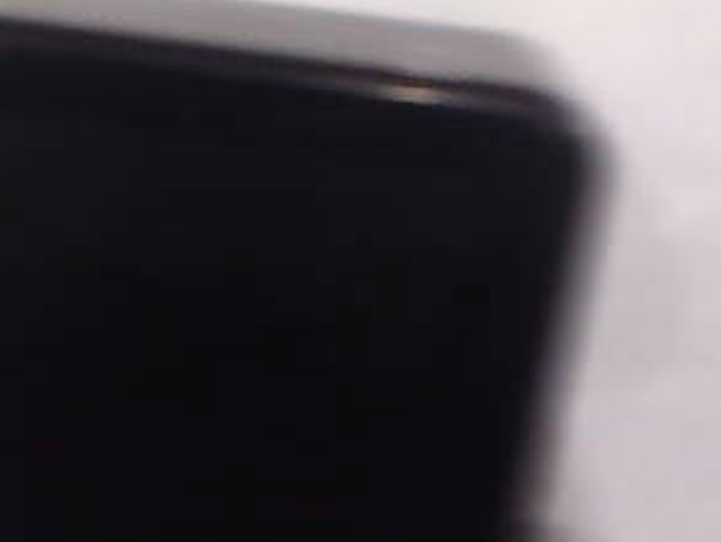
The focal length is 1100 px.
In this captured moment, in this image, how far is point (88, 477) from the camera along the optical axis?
109 mm

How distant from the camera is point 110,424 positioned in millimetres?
107

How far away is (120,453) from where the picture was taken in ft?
0.35

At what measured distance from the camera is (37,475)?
108 mm
